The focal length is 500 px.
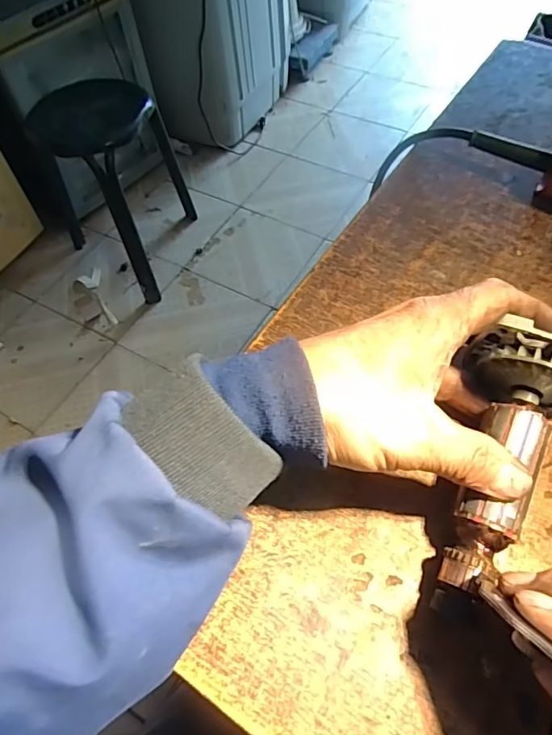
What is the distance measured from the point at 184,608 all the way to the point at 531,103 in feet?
1.533

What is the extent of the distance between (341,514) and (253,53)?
1636 mm

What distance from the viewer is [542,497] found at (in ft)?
0.859

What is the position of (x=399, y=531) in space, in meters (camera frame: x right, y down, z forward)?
(0.062, 0.083, 0.255)

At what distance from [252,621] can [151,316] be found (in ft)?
3.726

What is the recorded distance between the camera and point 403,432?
0.203 meters

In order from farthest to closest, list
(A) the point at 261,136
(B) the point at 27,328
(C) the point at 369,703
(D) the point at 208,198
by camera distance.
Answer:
(A) the point at 261,136 > (D) the point at 208,198 > (B) the point at 27,328 > (C) the point at 369,703

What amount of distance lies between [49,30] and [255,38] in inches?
24.96

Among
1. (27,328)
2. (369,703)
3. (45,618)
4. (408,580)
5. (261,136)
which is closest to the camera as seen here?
(45,618)

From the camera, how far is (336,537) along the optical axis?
0.835 ft

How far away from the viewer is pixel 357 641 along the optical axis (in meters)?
0.232

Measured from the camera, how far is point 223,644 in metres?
0.231

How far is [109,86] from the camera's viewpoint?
103.1 cm

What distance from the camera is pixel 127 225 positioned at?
1146 mm

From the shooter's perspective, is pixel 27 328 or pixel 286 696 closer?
pixel 286 696

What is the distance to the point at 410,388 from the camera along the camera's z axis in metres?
0.216

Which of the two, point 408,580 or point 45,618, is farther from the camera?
point 408,580

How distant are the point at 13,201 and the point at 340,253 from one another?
1.219m

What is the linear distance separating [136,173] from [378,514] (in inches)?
59.24

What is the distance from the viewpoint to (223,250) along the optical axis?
1429mm

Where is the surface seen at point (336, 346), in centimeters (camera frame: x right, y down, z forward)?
(2.6, -0.9, 21.7)

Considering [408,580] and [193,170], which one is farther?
[193,170]

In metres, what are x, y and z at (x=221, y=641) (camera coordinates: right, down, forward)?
(-0.025, 0.126, 0.232)
